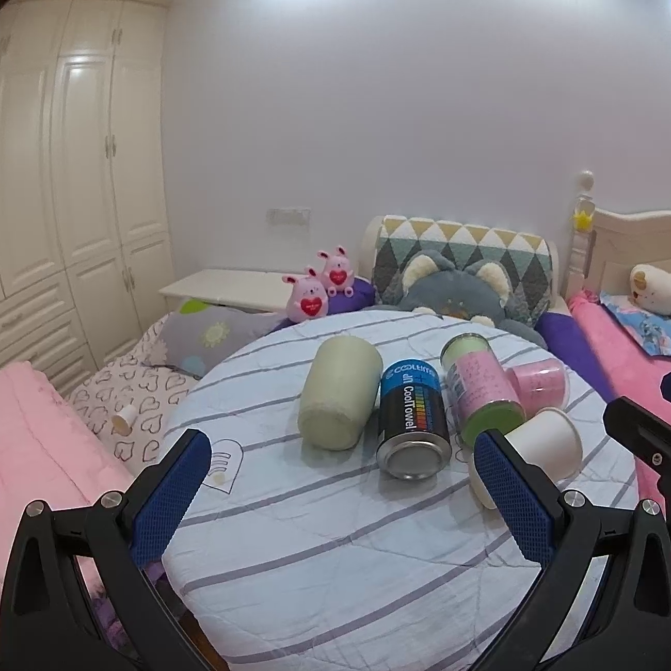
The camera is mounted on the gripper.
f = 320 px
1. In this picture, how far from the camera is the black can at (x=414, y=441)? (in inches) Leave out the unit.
9.5
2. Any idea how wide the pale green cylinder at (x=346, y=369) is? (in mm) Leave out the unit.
70
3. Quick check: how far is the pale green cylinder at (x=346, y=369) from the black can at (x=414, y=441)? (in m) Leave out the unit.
0.105
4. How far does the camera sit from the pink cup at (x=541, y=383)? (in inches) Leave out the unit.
11.9
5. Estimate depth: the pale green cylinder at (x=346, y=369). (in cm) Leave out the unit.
31.6
